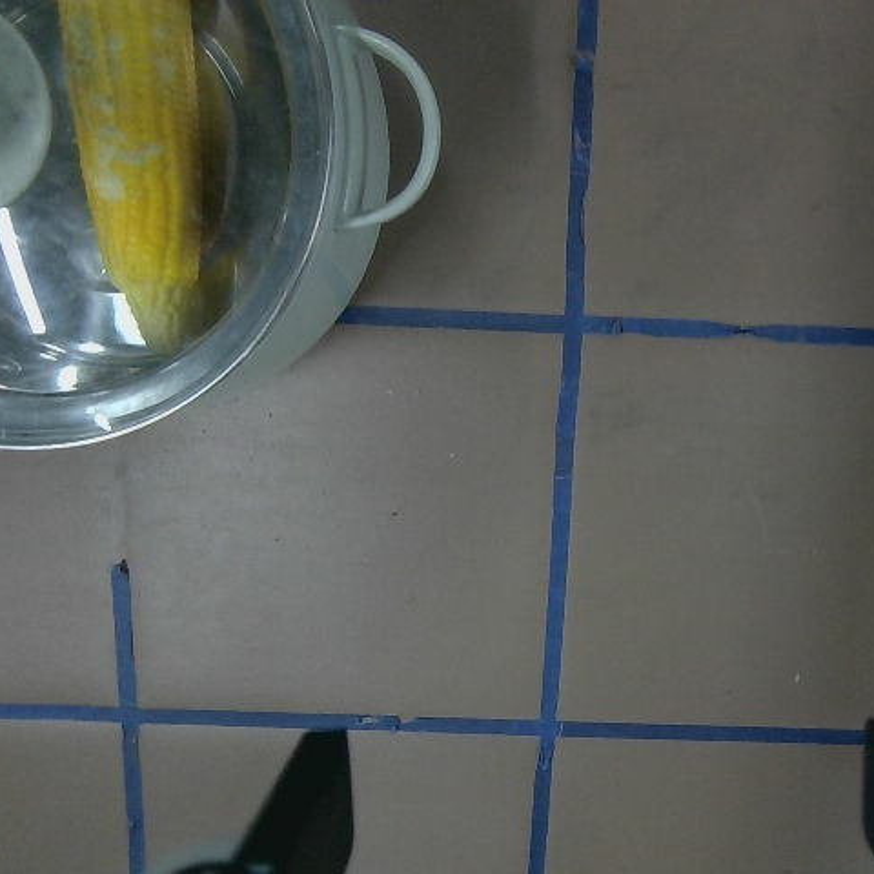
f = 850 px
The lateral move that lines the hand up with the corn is 6.8 inches left.
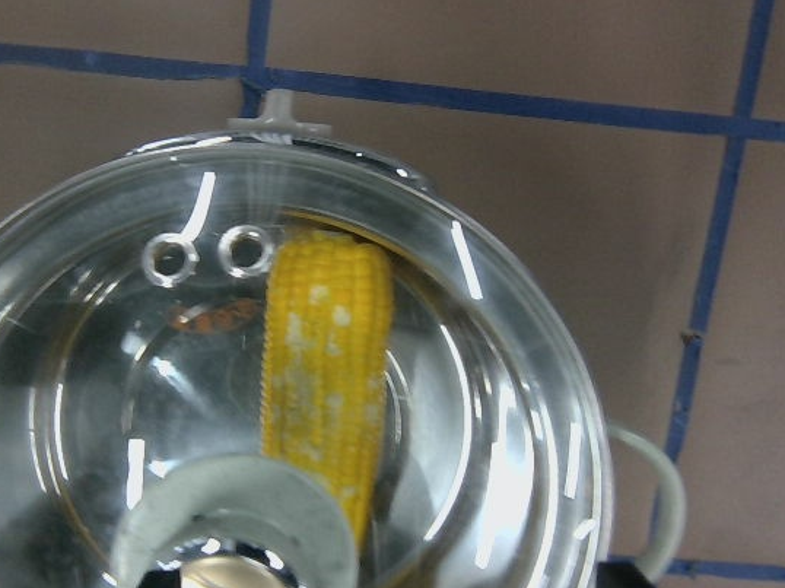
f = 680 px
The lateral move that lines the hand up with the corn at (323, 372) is 0.6 inches left.
